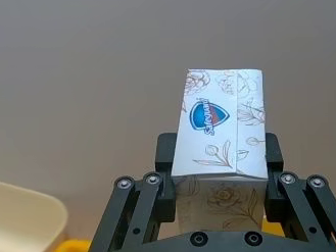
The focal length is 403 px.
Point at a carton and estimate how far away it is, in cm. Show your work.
Position in the image: (223, 114)
Edge pixels: (175, 151), (265, 148)
Span in the image = sqrt((265 - 175)^2 + (151 - 148)^2) = 90 px
Actual span: about 3.4 cm
Depth = focal length * actual span / span in the image = 403 * 3.4 / 90 = 15.2 cm
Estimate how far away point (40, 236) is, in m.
0.486
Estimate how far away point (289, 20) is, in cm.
35.2
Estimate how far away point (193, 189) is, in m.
0.150
